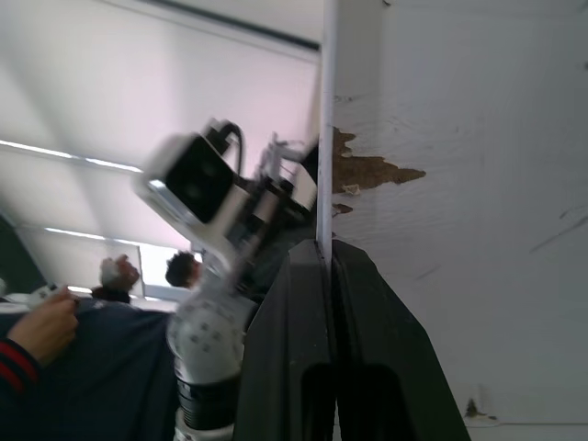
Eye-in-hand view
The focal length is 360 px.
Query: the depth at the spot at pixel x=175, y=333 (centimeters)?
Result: about 27.9 cm
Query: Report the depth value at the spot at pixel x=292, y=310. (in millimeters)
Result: about 67 mm
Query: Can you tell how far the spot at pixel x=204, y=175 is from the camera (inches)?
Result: about 8.3 in
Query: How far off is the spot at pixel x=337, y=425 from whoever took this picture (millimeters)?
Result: about 66 mm
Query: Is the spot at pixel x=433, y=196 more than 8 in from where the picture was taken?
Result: no
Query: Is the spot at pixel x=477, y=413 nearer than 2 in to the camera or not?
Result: no
